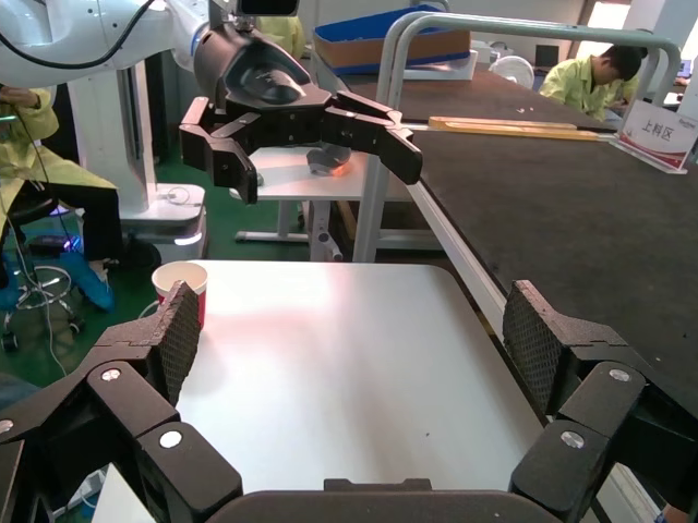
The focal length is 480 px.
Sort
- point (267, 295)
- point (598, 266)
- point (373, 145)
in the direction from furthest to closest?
point (267, 295) → point (598, 266) → point (373, 145)

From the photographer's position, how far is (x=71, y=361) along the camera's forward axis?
166.9cm

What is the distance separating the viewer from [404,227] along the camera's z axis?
1.310 metres

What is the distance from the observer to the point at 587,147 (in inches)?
43.80

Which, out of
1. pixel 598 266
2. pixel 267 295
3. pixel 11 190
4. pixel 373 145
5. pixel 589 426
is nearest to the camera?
pixel 589 426

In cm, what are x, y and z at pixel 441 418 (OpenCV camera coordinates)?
(12.6, 21.8, 66.2)

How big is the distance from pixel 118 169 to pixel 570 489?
7.278 feet

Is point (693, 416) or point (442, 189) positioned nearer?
point (693, 416)

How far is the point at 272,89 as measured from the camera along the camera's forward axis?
324 mm

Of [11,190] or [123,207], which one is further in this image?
[123,207]

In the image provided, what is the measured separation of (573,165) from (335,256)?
2.408ft

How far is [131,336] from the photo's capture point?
113 millimetres

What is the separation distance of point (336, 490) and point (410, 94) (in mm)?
1495

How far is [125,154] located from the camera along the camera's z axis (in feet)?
6.411

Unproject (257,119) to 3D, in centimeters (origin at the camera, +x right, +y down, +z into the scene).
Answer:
(-6.0, -9.3, 30.9)

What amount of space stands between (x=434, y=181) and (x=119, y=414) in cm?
80.1

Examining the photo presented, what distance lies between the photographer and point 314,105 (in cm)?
32.4

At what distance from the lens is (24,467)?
0.077 m

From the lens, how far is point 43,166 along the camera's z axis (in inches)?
63.22

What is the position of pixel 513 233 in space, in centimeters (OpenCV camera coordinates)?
(23.0, -3.9, 68.8)

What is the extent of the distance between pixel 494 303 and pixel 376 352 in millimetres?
264

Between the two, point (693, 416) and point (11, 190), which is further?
point (11, 190)

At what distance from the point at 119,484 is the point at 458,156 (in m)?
0.814
